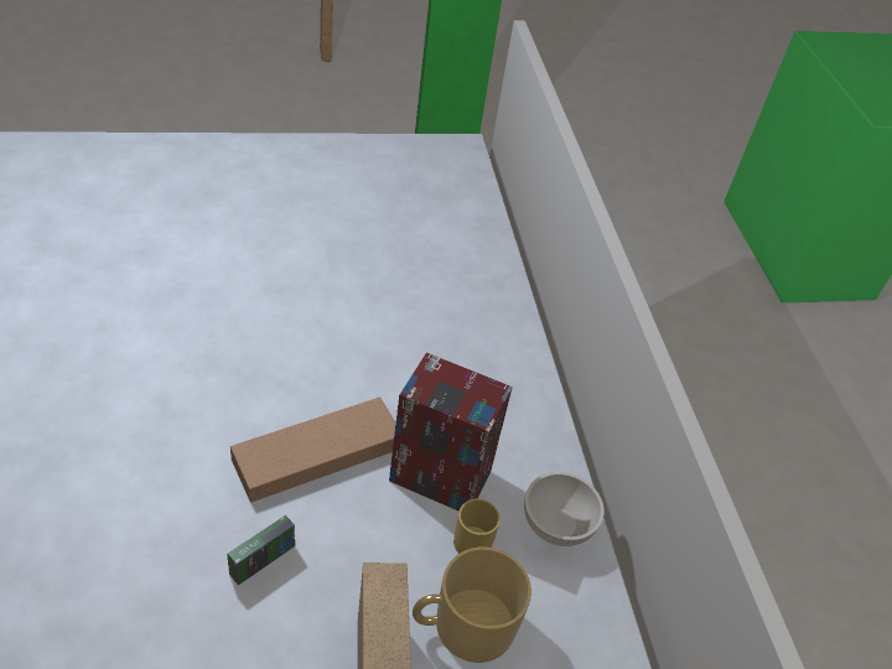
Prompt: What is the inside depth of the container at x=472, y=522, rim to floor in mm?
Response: 57

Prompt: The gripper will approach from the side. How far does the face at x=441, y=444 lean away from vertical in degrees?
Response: 0

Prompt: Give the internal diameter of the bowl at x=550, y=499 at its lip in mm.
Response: 91

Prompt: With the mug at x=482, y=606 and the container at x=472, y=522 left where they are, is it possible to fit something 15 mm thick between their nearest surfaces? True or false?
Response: True.

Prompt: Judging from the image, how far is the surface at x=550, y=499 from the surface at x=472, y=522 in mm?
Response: 112

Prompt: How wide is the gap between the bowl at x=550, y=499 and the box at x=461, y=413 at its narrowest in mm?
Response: 56

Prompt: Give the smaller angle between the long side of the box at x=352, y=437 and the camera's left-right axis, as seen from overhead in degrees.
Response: 28

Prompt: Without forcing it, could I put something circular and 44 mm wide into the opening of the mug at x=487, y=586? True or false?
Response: True.

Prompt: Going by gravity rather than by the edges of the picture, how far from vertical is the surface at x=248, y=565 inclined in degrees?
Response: 1

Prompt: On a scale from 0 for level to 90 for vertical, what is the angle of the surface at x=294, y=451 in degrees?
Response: 0

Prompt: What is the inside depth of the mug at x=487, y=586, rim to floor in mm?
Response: 86

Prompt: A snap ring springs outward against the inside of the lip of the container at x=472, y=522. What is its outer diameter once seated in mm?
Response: 45

